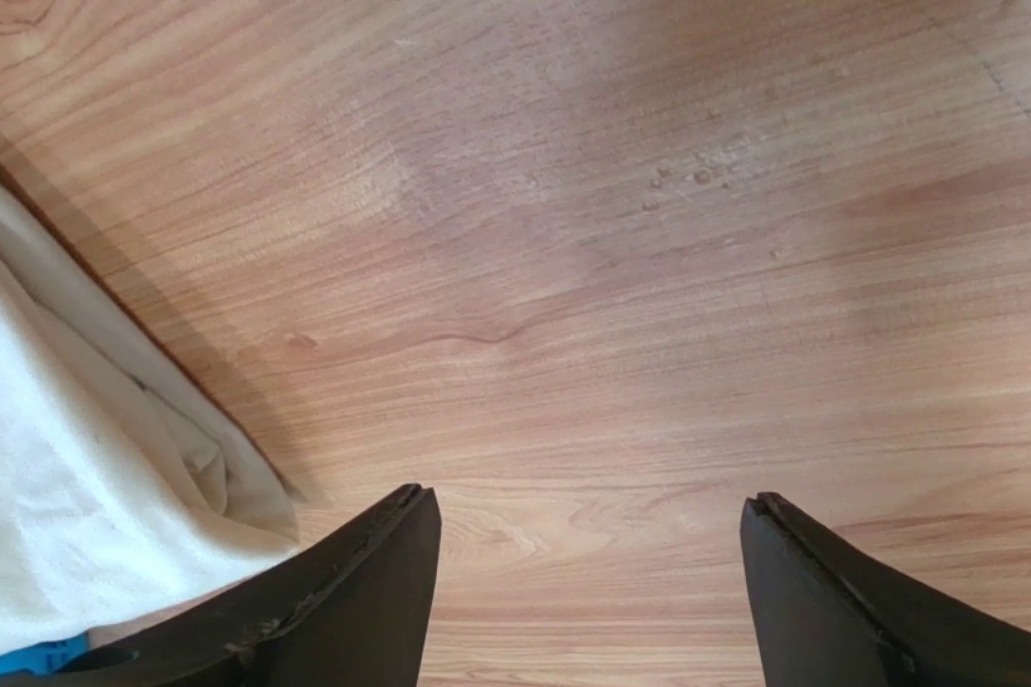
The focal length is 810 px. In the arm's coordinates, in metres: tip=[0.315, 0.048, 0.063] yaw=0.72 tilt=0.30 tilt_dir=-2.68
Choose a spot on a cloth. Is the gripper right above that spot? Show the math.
Cloth: pixel (40, 495)
Going straight down, the gripper lands at: (653, 329)
Error right in the image ≈ -0.183 m
Error up in the image ≈ -0.077 m
Image right, in the arm's axes = (cos(yaw), sin(yaw)) = (cos(0.72), sin(0.72)) = (0.752, 0.659)
Image up, in the arm's axes = (-sin(yaw), cos(yaw)) = (-0.659, 0.752)
Move = error right * image right + error up * image up = -0.183 * (0.752, 0.659) + (-0.077) * (-0.659, 0.752) = (-0.087, -0.179) m
Target = tip + move = (0.315, 0.048) + (-0.087, -0.179) = (0.228, -0.131) m
Distance to move = sqrt((-0.087)^2 + (-0.179)^2) = 0.199 m
Lined up (within 0.02 m)? 0.199 >= 0.02, so no
